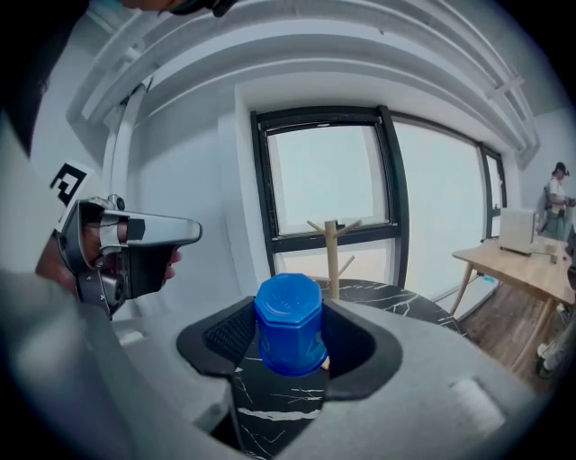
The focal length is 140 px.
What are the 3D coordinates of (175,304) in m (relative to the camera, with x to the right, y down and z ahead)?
(-0.699, 0.454, 0.630)

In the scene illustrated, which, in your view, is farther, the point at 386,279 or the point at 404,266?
the point at 386,279

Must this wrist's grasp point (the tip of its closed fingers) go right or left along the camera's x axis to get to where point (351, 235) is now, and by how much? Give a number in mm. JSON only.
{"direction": "right", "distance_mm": 403}

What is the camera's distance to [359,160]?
82.1 centimetres

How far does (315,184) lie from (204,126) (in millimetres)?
721

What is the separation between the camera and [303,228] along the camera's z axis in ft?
3.003

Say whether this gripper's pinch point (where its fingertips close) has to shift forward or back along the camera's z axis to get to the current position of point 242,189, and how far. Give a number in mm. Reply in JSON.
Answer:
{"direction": "forward", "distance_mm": 433}

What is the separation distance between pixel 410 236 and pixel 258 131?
1.318 metres

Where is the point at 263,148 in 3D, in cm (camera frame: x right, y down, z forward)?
(-16.4, -51.7, 76.9)

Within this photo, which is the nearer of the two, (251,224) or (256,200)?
(251,224)

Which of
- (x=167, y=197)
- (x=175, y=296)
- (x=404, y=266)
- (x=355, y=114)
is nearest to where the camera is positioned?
(x=167, y=197)

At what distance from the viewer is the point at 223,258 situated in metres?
0.573

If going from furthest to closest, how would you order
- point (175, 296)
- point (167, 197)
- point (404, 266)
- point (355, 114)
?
1. point (404, 266)
2. point (355, 114)
3. point (175, 296)
4. point (167, 197)

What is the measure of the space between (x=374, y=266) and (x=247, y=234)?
35.96 inches

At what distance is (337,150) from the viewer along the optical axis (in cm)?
82.0

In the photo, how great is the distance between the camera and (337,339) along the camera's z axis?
7.9 centimetres

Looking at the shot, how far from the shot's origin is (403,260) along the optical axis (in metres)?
0.773

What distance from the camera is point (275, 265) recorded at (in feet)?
2.835

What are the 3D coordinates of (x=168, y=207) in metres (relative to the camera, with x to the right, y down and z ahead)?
(-0.628, -0.123, 0.564)

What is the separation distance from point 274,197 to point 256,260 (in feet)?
1.380

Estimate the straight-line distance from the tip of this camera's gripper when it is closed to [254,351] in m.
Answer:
0.360

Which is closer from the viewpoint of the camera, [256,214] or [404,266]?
[256,214]

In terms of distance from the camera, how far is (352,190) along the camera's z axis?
0.857 m

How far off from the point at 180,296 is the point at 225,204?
2.030ft

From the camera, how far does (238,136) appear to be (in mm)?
515

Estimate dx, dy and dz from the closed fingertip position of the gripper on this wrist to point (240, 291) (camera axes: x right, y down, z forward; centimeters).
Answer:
(-22.3, 23.6, 48.3)

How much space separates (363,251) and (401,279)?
1.255 ft
